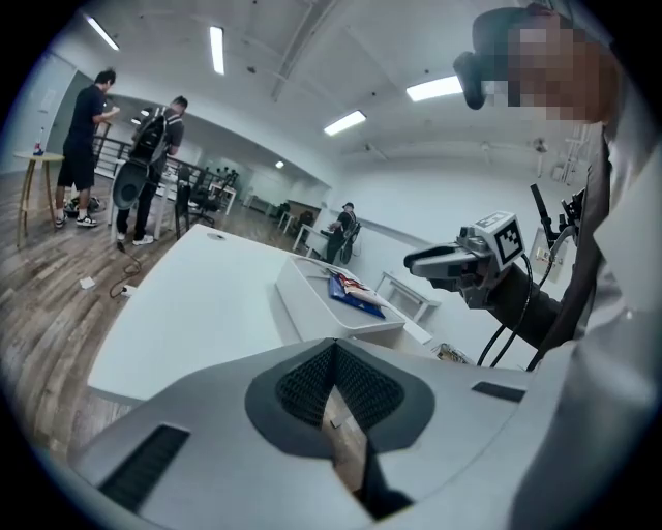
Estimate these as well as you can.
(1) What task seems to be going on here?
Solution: Operating or testing hand-held grippers
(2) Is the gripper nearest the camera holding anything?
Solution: No, its jaws appear to be empty, with a gap visible between them.
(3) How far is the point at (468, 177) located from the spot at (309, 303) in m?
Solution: 3.01 meters
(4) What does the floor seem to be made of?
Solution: It looks like wood or wood-effect planks.
